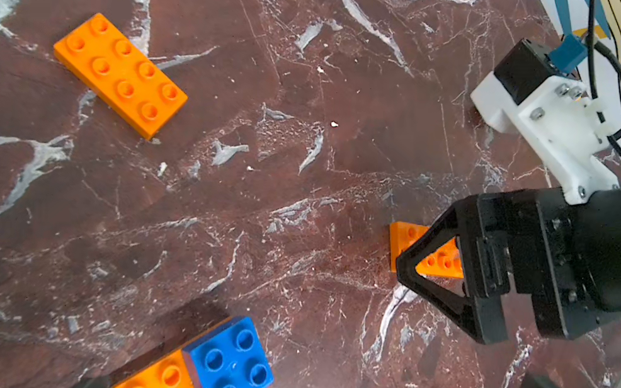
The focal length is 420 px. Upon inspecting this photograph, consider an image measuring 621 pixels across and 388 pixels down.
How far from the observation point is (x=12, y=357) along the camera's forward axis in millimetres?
189

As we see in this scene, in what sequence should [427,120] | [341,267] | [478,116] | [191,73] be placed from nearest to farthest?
[191,73] → [341,267] → [427,120] → [478,116]

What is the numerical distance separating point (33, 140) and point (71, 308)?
80mm

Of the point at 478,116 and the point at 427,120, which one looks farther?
the point at 478,116

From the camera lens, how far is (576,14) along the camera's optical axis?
518 millimetres

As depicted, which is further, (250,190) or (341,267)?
(341,267)

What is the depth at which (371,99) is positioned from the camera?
328mm

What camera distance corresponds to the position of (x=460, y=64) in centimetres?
39.4

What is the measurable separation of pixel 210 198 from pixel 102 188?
2.22 inches

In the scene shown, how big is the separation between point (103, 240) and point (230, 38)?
0.14 metres

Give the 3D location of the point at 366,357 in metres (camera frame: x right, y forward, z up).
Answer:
(0.035, 0.276, -0.095)

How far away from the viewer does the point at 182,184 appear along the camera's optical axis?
241 millimetres

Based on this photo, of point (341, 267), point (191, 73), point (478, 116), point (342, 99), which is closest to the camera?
point (191, 73)

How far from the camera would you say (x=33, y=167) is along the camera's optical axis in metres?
0.21

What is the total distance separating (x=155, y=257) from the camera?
0.741ft

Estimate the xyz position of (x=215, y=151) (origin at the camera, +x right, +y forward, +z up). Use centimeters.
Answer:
(-5.8, 25.4, 2.5)

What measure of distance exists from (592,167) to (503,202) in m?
0.06

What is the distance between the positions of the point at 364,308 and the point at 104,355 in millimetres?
153

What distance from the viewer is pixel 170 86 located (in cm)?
23.4

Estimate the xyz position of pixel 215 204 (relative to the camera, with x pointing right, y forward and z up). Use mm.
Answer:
(-55, 248, -5)

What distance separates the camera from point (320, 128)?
29.6 cm

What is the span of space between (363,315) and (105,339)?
0.496 feet
